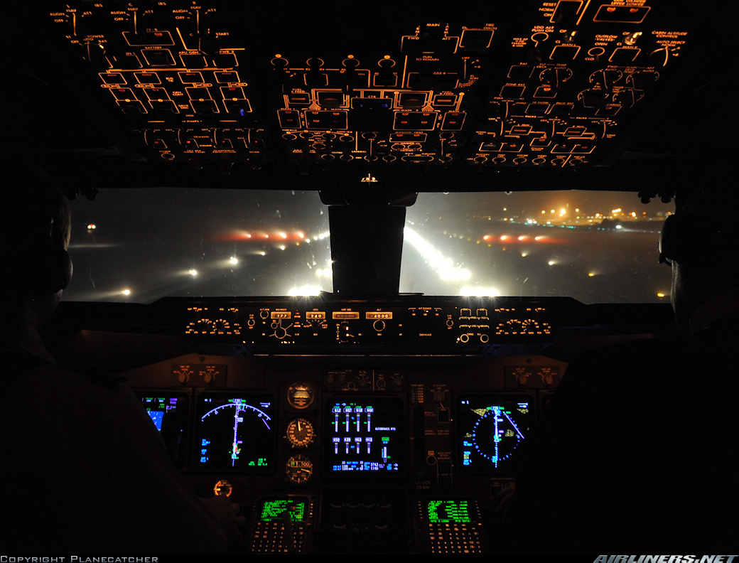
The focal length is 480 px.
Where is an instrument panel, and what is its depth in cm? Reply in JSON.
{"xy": [354, 410], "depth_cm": 155.6}
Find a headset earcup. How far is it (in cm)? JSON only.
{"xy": [671, 240], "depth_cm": 87.7}
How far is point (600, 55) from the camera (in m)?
0.937
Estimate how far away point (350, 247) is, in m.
1.788
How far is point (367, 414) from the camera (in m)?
1.551
